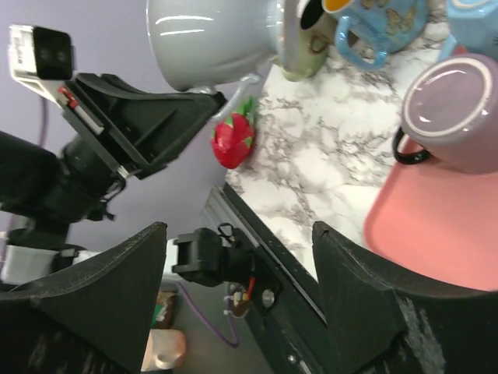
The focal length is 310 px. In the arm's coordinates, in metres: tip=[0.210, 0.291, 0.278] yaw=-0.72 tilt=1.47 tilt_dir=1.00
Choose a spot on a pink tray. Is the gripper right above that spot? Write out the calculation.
Pink tray: at (431, 222)
Going straight down, the gripper lands at: (475, 288)
Offset right in the image ≈ -0.018 m
Offset up in the image ≈ 0.072 m
Image right, in the arm's axes = (cos(yaw), sin(yaw)) = (cos(-0.72), sin(-0.72)) = (0.752, -0.659)
Image up, in the arm's axes = (-sin(yaw), cos(yaw)) = (0.659, 0.752)
Move = offset right × image right + offset up × image up = -0.018 × (0.752, -0.659) + 0.072 × (0.659, 0.752) = (0.034, 0.066) m
Target = tip + move = (0.210, 0.291) + (0.034, 0.066) = (0.244, 0.357) m
Length of the move = √(0.034² + 0.066²) = 0.074 m
Lined up (within 0.02 m)? 0.074 ≥ 0.02, so no
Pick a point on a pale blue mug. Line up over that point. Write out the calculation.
Pale blue mug: at (387, 23)
Going straight down, the gripper lands at: (475, 288)
Offset right in the image ≈ 0.031 m, after correcting for the viewing angle (in raw pixels, the point is left of the landing spot)
Offset up in the image ≈ 0.305 m
Image right, in the arm's axes = (cos(yaw), sin(yaw)) = (cos(-0.72), sin(-0.72)) = (0.752, -0.659)
Image up, in the arm's axes = (-sin(yaw), cos(yaw)) = (0.659, 0.752)
Move = offset right × image right + offset up × image up = 0.031 × (0.752, -0.659) + 0.305 × (0.659, 0.752) = (0.224, 0.209) m
Target = tip + move = (0.210, 0.291) + (0.224, 0.209) = (0.434, 0.500) m
Length of the move = √(0.224² + 0.209²) = 0.306 m
Lined up to begin with (within 0.02 m)? 0.306 ≥ 0.02, so no
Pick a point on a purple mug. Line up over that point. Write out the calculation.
Purple mug: at (450, 104)
Going straight down, the gripper lands at: (475, 288)
Offset right in the image ≈ 0.062 m, after correcting for the viewing angle (in raw pixels, the point is left of the landing spot)
Offset up in the image ≈ 0.130 m
Image right, in the arm's axes = (cos(yaw), sin(yaw)) = (cos(-0.72), sin(-0.72)) = (0.752, -0.659)
Image up, in the arm's axes = (-sin(yaw), cos(yaw)) = (0.659, 0.752)
Move = offset right × image right + offset up × image up = 0.062 × (0.752, -0.659) + 0.130 × (0.659, 0.752) = (0.132, 0.057) m
Target = tip + move = (0.210, 0.291) + (0.132, 0.057) = (0.342, 0.348) m
Length of the move = √(0.132² + 0.057²) = 0.144 m
Lined up to begin with (within 0.02 m)? 0.144 ≥ 0.02, so no
